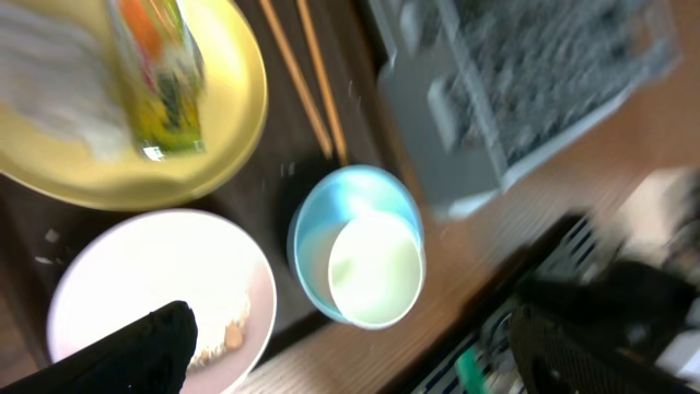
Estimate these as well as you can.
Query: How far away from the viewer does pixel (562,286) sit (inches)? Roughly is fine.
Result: 15 inches
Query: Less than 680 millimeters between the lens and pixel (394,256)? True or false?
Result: true
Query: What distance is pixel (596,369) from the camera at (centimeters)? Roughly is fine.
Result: 6 centimeters
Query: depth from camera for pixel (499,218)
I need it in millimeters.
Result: 445 millimeters
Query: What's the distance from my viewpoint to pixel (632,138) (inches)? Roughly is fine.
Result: 27 inches
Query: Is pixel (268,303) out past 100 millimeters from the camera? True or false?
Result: true
